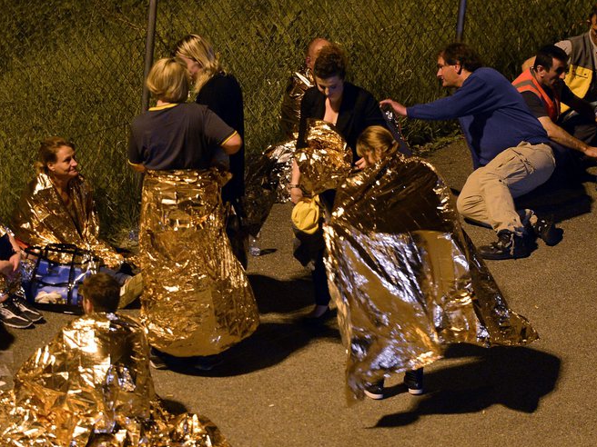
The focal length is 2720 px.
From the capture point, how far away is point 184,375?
622 inches

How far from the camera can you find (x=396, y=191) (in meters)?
15.4

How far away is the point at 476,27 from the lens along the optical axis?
77.1ft

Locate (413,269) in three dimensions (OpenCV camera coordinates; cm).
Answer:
(65, 26, 1535)

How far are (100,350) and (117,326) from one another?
0.17m

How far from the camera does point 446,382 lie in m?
15.6

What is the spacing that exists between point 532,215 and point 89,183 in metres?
3.12

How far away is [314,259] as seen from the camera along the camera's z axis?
16.9m

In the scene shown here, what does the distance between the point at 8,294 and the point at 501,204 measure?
12.9 feet

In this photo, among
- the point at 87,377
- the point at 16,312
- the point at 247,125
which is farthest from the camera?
the point at 247,125

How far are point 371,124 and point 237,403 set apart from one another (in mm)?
2204

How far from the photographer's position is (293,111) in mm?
19442

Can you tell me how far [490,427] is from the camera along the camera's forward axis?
14740 millimetres

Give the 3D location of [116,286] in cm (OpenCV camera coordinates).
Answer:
(-96, 33, 1425)

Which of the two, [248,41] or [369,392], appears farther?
[248,41]

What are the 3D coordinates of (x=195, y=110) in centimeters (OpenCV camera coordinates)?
(-59, -65, 1555)

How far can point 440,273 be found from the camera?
15.3 metres

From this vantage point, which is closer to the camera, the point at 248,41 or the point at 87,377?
the point at 87,377

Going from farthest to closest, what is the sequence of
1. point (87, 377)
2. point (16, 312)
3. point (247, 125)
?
1. point (247, 125)
2. point (16, 312)
3. point (87, 377)

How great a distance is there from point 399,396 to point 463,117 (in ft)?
15.3

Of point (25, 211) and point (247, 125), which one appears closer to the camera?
point (25, 211)

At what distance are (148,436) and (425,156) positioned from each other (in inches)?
332

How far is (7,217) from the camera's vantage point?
61.8ft
